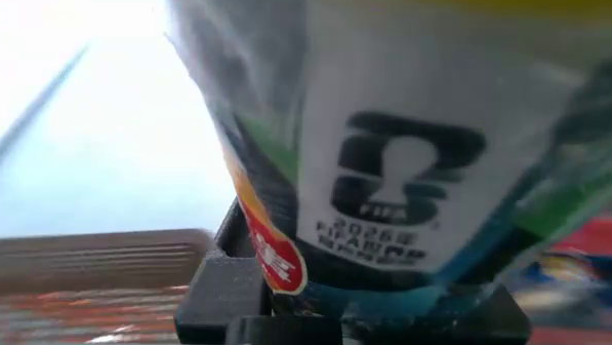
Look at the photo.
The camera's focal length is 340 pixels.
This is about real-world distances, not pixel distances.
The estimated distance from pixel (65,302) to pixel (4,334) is 3 inches.
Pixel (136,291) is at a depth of 17 inches.
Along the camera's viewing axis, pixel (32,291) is 17 inches out.
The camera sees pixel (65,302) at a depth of 17 inches.
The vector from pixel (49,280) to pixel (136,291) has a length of 4 inches.
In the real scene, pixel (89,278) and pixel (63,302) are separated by 2 inches, point to point.
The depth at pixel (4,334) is 16 inches.
